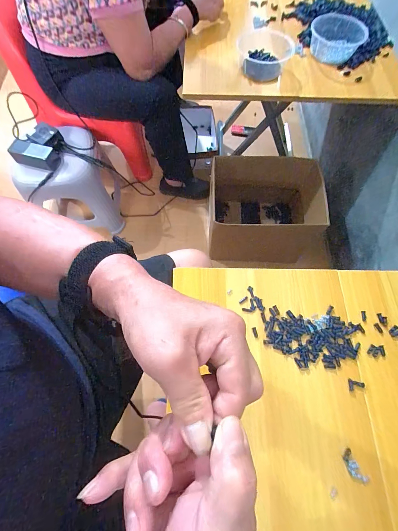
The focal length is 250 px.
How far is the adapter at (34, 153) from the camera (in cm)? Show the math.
Edge pixels: (8, 147), (60, 162)
Physical span ≈ 17.5 cm
Span in the image = √((60 - 8)² + (162 - 147)²) = 54 px
Depth = focal length · physical span / span in the image = 250 · 17.5 / 54 = 81.0 cm
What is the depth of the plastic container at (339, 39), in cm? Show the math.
Edge pixels: (310, 39), (367, 39)
Physical span ≈ 15.9 cm
Span in the image = 367 - 310 = 57 px
Depth = focal length · physical span / span in the image = 250 · 15.9 / 57 = 69.7 cm
